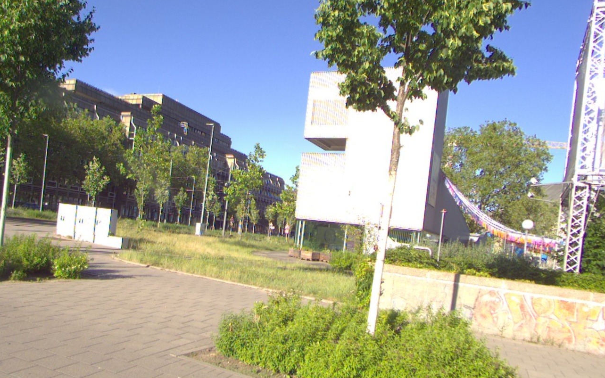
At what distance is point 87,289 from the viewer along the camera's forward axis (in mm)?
7360

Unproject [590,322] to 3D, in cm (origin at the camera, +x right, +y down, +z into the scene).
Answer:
(451, 205, 770)

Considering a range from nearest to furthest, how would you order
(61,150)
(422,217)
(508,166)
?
(422,217), (61,150), (508,166)

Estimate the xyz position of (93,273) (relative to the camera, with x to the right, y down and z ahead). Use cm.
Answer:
(-440, 169, 927)

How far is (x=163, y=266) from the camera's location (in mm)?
11516

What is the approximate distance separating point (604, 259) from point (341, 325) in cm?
1150

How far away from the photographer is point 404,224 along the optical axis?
3284 centimetres

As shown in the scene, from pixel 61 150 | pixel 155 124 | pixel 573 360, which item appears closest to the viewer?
pixel 573 360

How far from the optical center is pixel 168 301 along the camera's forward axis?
7178 millimetres

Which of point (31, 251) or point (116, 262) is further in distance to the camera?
point (116, 262)

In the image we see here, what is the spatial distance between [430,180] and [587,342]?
26.0 meters

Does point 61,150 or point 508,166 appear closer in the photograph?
point 61,150

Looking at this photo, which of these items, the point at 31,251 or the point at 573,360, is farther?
the point at 31,251

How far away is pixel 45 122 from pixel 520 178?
69.3 m

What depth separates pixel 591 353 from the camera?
7626 mm

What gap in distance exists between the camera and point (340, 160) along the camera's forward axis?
116ft

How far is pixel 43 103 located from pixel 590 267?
601 inches

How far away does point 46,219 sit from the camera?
115 ft

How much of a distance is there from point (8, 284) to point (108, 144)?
250ft

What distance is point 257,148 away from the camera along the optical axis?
38362 millimetres

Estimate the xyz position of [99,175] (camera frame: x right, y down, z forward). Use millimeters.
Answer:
(-18331, -1248, 40597)

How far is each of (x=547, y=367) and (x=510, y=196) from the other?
69.8 meters

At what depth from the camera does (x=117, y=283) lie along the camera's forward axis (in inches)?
330
